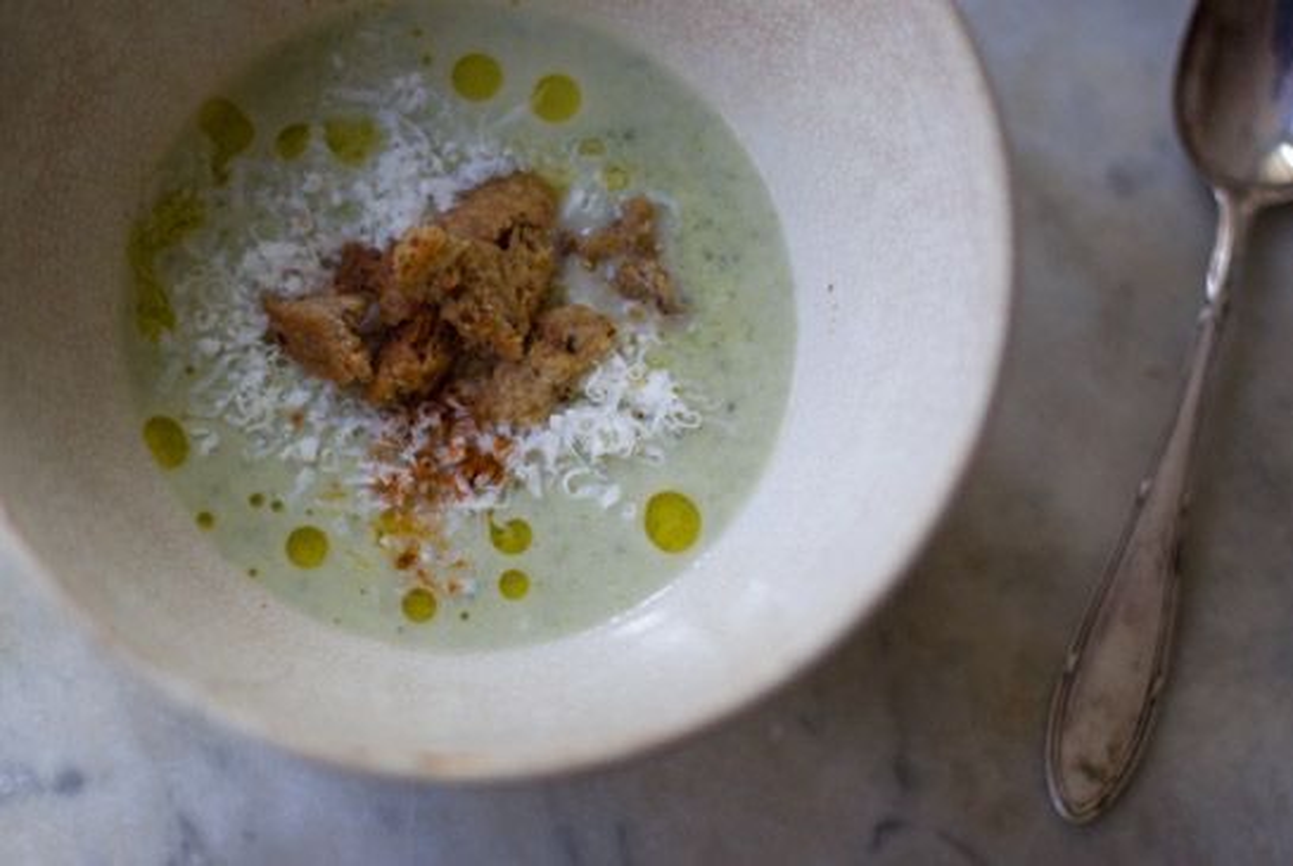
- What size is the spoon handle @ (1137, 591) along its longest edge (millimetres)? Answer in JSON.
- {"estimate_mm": 125}
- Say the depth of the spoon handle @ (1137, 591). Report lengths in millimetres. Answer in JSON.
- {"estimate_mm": 454}
